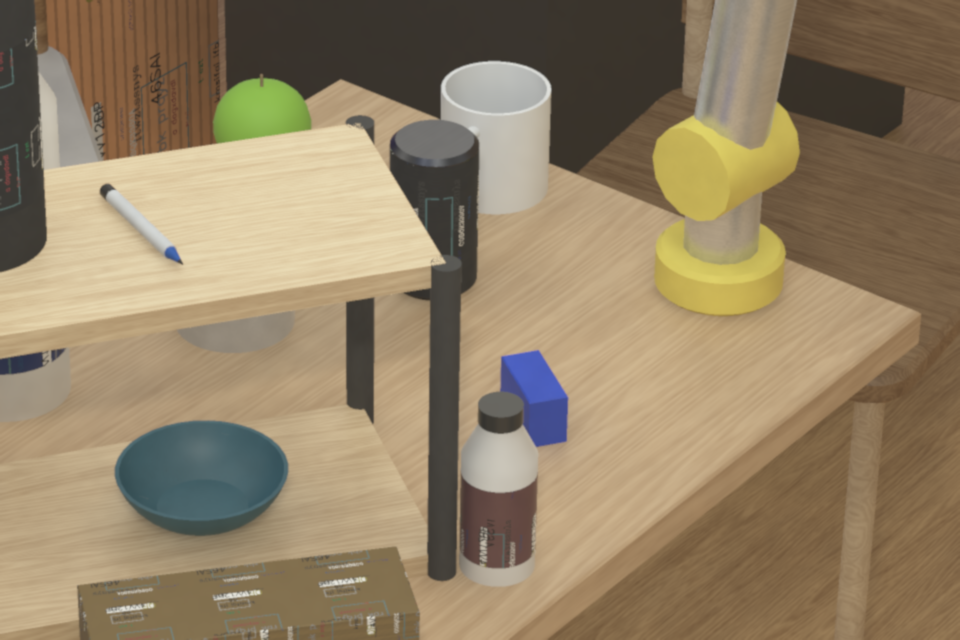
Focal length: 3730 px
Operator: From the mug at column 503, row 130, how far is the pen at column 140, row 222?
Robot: 1.7 feet
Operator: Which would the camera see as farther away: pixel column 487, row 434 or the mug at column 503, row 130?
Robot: the mug at column 503, row 130
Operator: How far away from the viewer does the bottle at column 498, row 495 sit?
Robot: 8.0 feet
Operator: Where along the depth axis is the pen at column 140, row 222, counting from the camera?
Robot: 7.8 feet
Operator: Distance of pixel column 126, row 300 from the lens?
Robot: 7.6 feet
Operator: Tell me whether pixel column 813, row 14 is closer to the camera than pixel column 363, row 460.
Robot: nope
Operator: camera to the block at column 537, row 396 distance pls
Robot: 8.5 feet
